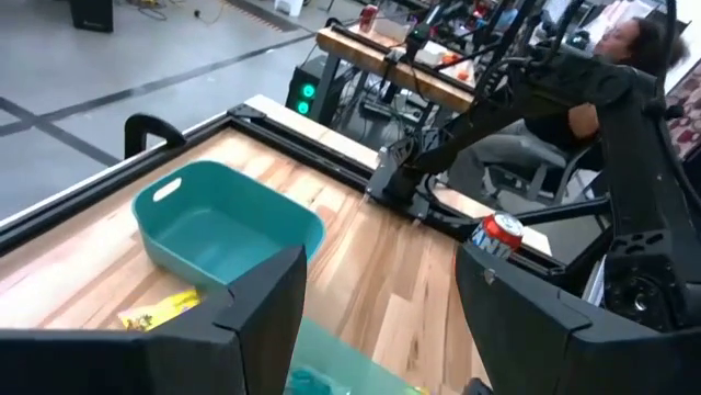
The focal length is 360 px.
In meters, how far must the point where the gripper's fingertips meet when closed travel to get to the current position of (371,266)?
0.450

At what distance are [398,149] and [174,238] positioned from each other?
1.359ft

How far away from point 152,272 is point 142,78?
2.567 meters

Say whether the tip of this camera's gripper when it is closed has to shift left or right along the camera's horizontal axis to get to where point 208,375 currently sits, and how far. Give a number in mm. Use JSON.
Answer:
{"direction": "left", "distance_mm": 30}

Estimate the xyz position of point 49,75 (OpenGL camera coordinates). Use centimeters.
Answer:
(-182.8, 75.5, -211.8)

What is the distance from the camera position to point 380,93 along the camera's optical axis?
9.305 ft

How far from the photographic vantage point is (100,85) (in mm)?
2222

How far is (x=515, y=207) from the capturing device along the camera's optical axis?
2107 mm

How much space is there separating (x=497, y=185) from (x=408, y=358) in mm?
1790

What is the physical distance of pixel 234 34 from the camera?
3.741m

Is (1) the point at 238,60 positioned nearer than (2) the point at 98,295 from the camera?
No

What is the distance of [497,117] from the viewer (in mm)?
476

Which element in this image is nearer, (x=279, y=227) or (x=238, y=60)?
(x=279, y=227)

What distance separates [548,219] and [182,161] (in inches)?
24.55

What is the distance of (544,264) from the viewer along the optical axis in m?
0.696

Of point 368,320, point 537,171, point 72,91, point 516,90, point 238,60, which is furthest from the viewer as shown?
point 238,60

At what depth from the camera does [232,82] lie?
2.890m

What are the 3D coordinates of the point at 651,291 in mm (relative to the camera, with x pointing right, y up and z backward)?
(213, -65, -251)

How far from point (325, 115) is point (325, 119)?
0.052 meters

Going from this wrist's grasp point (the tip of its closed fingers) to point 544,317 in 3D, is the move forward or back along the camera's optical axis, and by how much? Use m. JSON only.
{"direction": "back", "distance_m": 0.044}

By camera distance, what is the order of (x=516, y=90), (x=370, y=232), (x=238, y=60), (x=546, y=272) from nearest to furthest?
(x=516, y=90) → (x=370, y=232) → (x=546, y=272) → (x=238, y=60)

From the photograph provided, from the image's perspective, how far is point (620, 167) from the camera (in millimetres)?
306

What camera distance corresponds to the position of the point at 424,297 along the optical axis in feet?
1.765

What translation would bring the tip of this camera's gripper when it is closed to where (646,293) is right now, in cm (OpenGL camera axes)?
(20.2, -4.8, -14.3)

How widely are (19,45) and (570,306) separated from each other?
3226 mm

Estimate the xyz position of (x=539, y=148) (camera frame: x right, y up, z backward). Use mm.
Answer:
(989, 274, -1870)

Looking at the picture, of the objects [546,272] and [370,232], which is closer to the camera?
[370,232]
